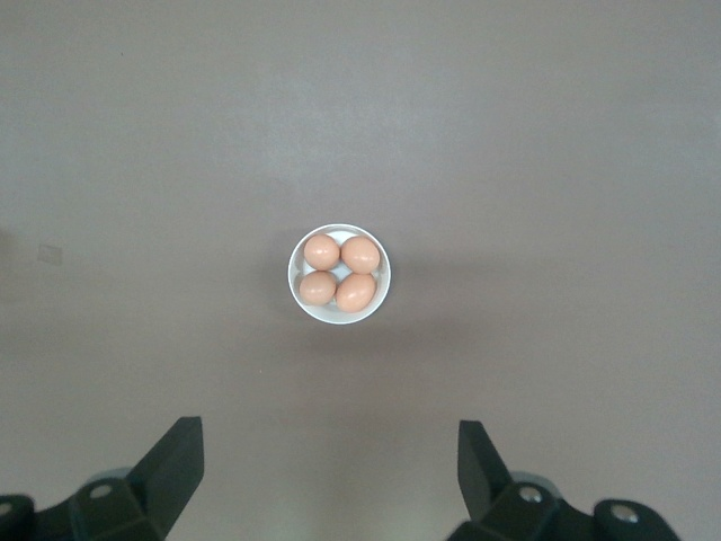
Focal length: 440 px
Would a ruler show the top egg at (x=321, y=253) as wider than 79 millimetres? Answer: No
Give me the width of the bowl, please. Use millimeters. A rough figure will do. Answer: About 120 millimetres
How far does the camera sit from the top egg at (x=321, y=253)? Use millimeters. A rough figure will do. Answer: About 499 millimetres
